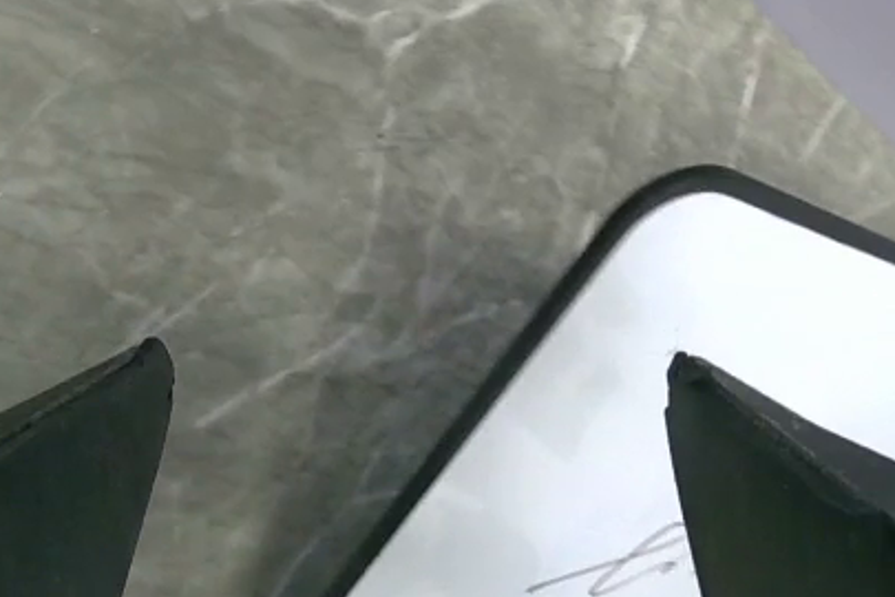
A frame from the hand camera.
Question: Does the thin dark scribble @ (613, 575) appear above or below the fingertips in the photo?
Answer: Below.

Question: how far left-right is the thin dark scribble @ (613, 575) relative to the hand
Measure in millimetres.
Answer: Right: 70 millimetres.

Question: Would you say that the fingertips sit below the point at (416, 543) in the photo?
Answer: No.

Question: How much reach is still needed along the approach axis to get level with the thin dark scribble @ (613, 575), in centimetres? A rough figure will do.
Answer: Roughly 4 centimetres.

